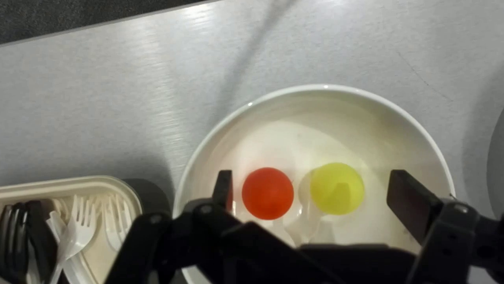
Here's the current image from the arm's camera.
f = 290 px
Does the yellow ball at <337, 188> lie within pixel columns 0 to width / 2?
no
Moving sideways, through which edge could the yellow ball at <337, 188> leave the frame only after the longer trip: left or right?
left
